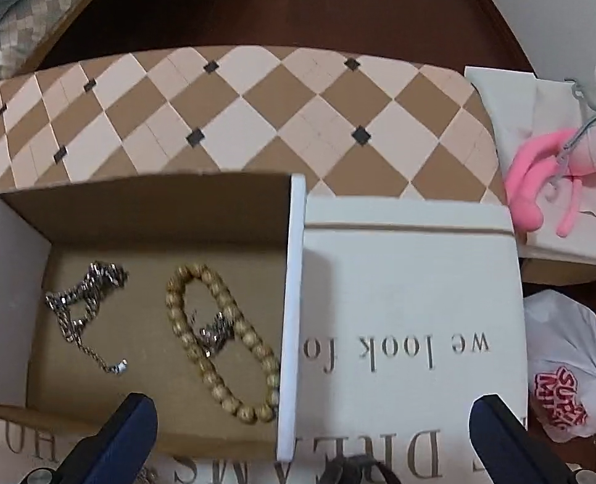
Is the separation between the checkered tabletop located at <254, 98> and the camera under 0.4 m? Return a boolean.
True
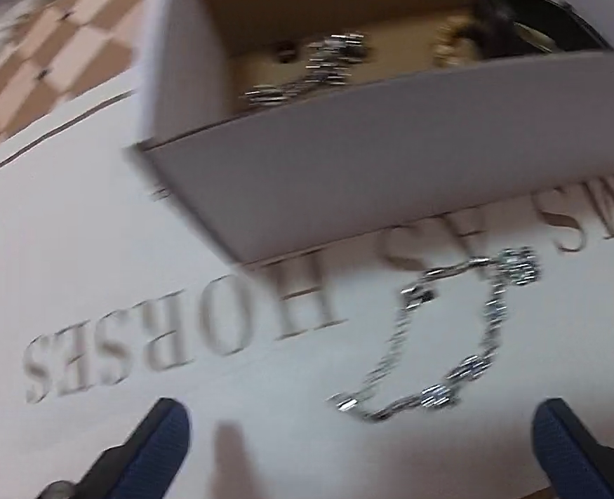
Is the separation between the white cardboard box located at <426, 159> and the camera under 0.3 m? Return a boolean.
True
